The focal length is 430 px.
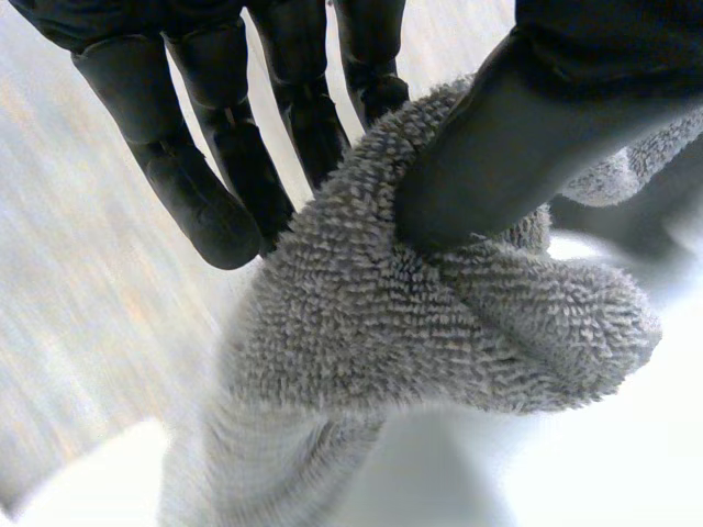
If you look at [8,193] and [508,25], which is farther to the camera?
[508,25]

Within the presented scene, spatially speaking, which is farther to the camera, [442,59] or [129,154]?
[442,59]

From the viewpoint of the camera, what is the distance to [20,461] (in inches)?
21.65

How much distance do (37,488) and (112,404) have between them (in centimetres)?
13.8

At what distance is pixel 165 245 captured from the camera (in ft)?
1.87

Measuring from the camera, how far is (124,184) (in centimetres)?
54.0

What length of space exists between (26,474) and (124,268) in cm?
29.6

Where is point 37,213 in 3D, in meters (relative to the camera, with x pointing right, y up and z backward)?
(-0.374, 0.064, -0.508)

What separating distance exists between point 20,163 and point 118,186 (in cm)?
10.1

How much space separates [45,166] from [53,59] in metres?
0.12

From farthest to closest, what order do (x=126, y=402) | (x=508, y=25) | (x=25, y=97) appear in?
(x=508, y=25)
(x=126, y=402)
(x=25, y=97)

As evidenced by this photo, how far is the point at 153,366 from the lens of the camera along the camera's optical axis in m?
0.59

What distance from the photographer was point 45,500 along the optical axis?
1.817ft

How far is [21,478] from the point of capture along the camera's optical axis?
55.3 centimetres

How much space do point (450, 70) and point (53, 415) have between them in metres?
0.76

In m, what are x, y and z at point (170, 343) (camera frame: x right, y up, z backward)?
(-0.250, -0.105, -0.592)

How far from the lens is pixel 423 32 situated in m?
0.66

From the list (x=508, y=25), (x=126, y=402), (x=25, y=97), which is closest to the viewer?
(x=25, y=97)

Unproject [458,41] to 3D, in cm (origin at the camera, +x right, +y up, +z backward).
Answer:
(16.9, 36.1, -68.3)

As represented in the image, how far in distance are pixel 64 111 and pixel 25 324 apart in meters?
0.26

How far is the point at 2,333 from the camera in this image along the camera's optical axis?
0.52m

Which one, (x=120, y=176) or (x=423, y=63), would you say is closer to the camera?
(x=120, y=176)

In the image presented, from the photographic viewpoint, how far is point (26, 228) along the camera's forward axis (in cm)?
50.7
